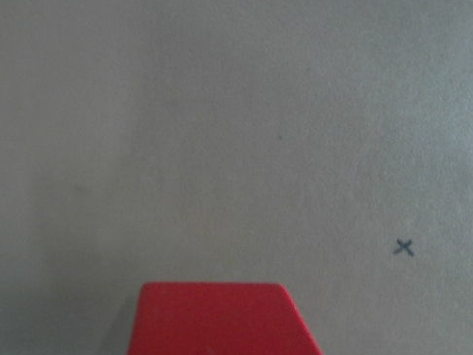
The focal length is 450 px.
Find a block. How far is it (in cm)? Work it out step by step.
Location: (204, 338)
Edges: (132, 337), (311, 337)
Span in pixels = 311 - 132 = 179 px
Physical span ≈ 4.6 cm
Depth = focal length * physical span / span in pixels = 450 * 4.6 / 179 = 11.6 cm
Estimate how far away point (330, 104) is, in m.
0.176
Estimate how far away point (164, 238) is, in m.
0.184
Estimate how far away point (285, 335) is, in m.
0.115
